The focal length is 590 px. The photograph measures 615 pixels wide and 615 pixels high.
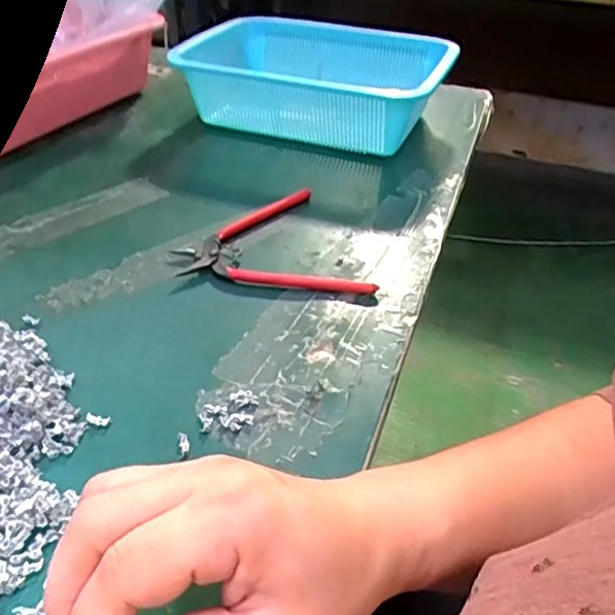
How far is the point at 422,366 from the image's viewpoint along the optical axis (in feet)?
4.53

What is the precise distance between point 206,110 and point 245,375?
0.35 m

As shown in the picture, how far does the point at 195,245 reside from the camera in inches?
17.51

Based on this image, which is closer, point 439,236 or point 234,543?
point 234,543

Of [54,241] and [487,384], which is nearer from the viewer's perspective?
[54,241]

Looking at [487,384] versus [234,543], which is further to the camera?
[487,384]

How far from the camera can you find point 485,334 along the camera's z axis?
4.908 ft

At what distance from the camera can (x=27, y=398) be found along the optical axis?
1.002ft

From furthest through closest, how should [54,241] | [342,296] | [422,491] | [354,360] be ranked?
[54,241]
[342,296]
[354,360]
[422,491]

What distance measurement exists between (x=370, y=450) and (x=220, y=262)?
0.18m

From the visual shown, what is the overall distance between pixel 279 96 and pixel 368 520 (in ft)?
1.46

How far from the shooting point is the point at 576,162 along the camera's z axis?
86.29 inches

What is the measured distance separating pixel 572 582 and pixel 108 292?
0.33m

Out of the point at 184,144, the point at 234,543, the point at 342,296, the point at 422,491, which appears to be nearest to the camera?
the point at 234,543

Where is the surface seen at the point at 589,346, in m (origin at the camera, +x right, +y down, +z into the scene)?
(0.716, 0.099, 1.504)

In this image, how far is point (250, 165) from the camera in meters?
0.56

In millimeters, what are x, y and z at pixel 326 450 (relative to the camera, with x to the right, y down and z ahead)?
(10, 74, 307)

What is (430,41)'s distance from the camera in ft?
2.00

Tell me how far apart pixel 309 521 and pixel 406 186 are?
1.279ft

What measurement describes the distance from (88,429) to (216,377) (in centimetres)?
7.5

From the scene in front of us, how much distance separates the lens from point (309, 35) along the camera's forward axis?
0.67 metres

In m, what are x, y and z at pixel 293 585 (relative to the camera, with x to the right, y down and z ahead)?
(-0.004, 0.085, 0.182)

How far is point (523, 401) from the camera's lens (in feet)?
4.40
